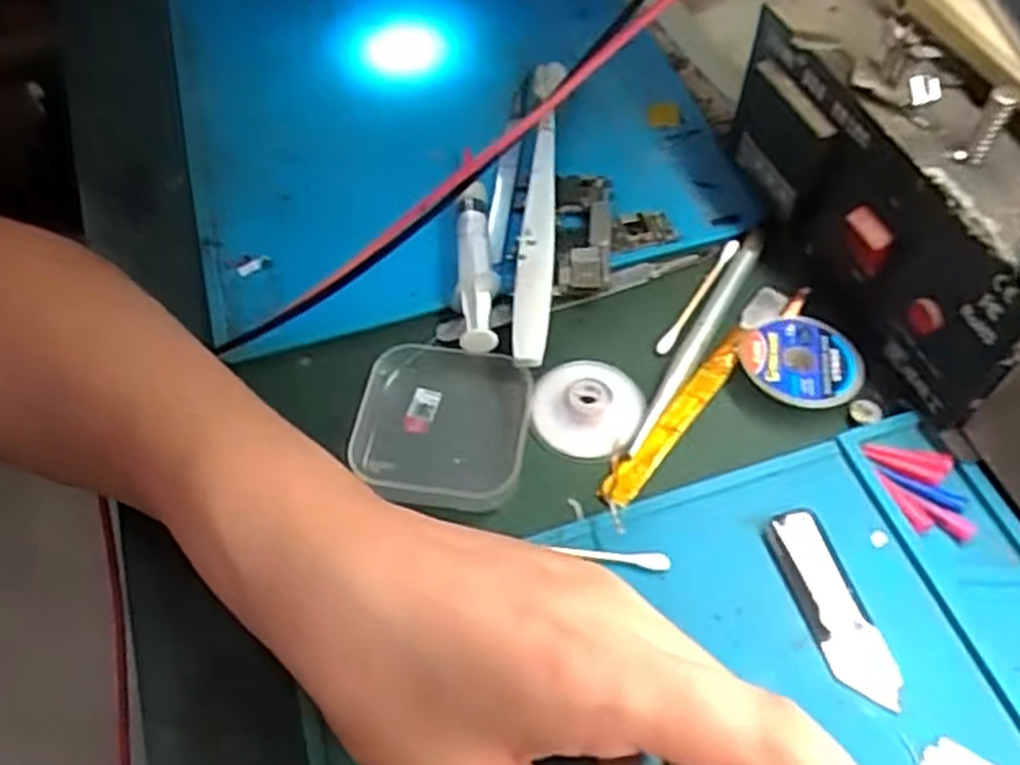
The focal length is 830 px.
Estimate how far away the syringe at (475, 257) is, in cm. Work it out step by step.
Edge pixels: (475, 182), (478, 352)
Real span across the line of sight: about 7.2 cm
Apparent span = sqrt((478 - 475)^2 + (352 - 182)^2) = 170 px
Depth = focal length * real span / apparent span = 830 * 7.2 / 170 = 35.2 cm
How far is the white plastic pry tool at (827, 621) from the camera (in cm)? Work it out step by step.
Edge pixels: (784, 512), (895, 713)
Real span across the line of sight: about 7.5 cm
Apparent span = sqrt((895 - 784)^2 + (713 - 512)^2) = 230 px
Depth = focal length * real span / apparent span = 830 * 7.5 / 230 = 27.1 cm
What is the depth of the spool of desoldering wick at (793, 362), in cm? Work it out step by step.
Edge pixels: (738, 360), (863, 361)
Real span across the line of sight: about 4.8 cm
Apparent span = sqrt((863 - 738)^2 + (361 - 360)^2) = 125 px
Depth = focal length * real span / apparent span = 830 * 4.8 / 125 = 31.9 cm
